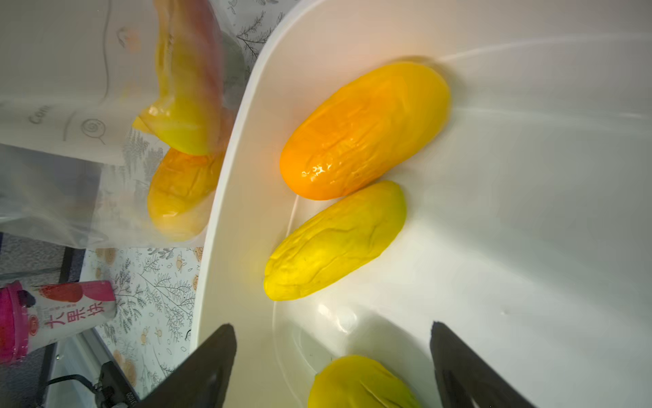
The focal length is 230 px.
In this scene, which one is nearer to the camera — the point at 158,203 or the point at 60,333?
the point at 158,203

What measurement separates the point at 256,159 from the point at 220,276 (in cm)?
7.9

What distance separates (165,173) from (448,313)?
0.788ft

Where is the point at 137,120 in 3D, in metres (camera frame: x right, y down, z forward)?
(-0.115, -0.048, 0.137)

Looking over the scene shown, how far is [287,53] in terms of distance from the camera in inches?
5.39

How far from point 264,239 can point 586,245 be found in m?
0.200

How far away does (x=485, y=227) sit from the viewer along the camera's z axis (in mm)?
149

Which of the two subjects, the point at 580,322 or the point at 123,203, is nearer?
the point at 580,322

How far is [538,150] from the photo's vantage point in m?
0.137

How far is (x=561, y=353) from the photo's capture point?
13.1cm

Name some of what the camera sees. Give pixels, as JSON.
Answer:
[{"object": "bag", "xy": [53, 169]}]

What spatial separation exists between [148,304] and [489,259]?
16.52 inches

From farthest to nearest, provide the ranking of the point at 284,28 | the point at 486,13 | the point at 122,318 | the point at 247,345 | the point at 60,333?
the point at 122,318 → the point at 60,333 → the point at 247,345 → the point at 284,28 → the point at 486,13

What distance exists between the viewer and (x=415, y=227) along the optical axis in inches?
6.62

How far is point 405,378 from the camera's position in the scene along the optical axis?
0.554ft

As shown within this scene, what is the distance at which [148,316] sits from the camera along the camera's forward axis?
32.8 cm

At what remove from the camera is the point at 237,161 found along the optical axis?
14.4 centimetres

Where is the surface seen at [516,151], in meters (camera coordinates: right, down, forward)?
(0.116, -0.032, 0.142)
